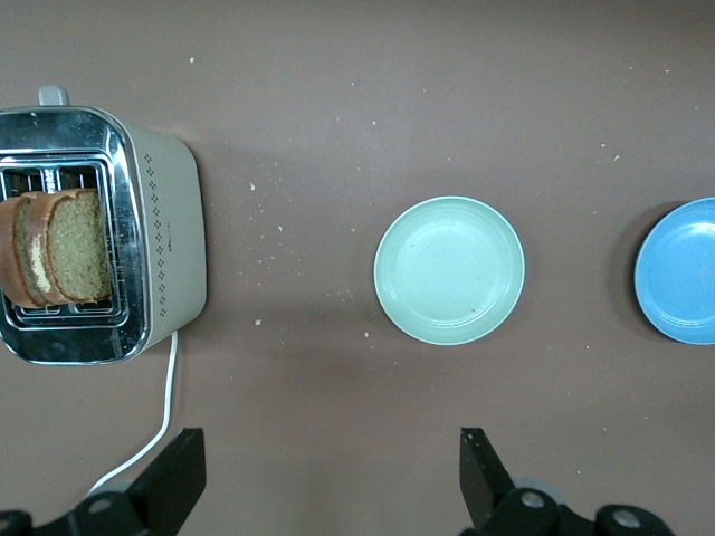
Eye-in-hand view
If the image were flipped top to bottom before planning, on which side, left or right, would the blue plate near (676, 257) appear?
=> right
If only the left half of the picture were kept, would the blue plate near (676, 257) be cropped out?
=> yes
